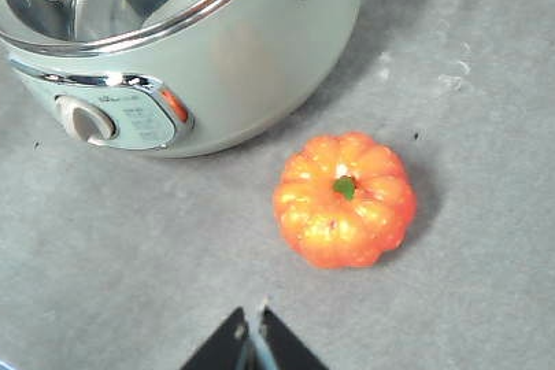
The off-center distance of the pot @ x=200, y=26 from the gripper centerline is 2.6 cm left.
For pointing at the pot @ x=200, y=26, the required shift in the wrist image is up.
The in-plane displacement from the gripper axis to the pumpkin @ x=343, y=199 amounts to 5.2 cm right and 5.0 cm down.
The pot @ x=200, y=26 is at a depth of 32.6 cm.
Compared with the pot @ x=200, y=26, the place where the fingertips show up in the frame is lower.
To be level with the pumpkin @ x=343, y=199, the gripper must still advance 20.7 cm.
